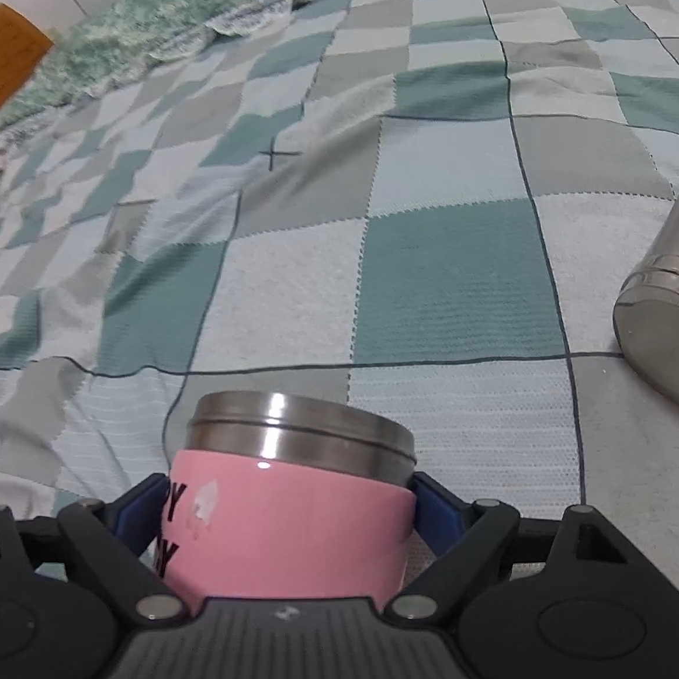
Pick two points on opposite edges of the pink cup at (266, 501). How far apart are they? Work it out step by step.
True span ≈ 6.7 cm
Endpoints: (169, 496), (415, 510)
Span in the image = √((415 − 169)² + (510 − 496)²) = 246 px
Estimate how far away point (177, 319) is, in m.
0.28
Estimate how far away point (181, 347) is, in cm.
26.2
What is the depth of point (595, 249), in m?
0.18
